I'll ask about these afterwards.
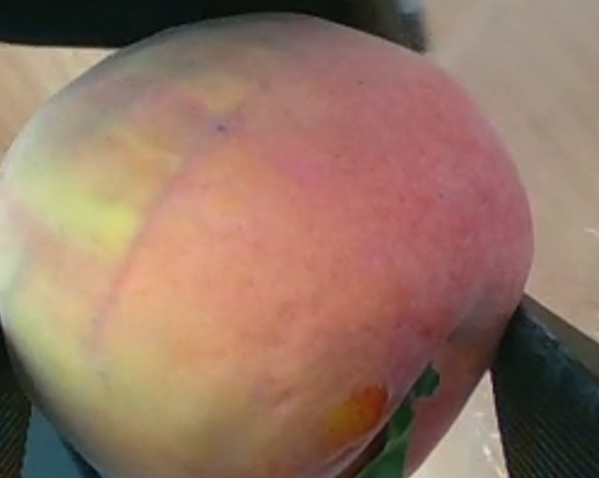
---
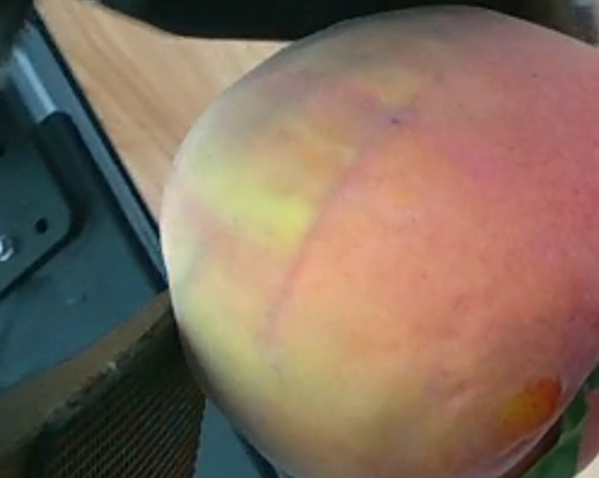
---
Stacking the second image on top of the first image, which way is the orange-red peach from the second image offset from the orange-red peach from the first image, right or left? Right.
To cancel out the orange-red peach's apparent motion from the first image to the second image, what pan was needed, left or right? Right.
